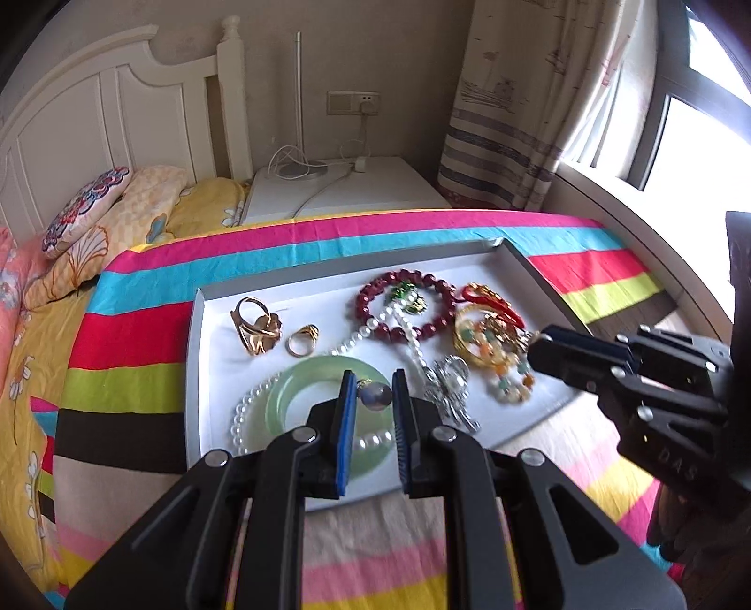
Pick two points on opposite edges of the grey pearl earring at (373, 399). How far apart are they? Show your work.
Real size: about 1.3 cm
Opposite edges: (373, 410), (375, 381)
Size in pixels = sqrt((375 - 373)^2 + (410 - 381)^2) = 29 px
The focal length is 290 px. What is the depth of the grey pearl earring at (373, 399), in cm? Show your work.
Distance from the camera = focal length * real size / size in pixels = 290 * 1.3 / 29 = 13.0 cm
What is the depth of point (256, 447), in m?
0.15
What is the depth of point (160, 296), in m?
0.23
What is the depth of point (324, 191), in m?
0.70
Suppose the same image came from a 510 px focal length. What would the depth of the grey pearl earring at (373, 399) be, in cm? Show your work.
Distance from the camera = focal length * real size / size in pixels = 510 * 1.3 / 29 = 22.9 cm
